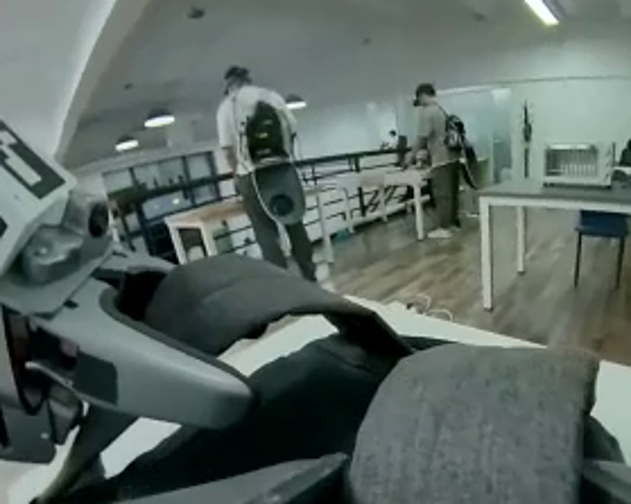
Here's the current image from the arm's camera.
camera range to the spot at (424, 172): 396 centimetres
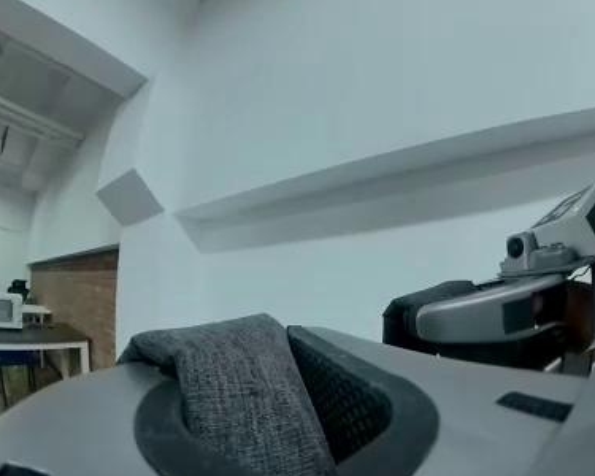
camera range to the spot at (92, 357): 150 centimetres
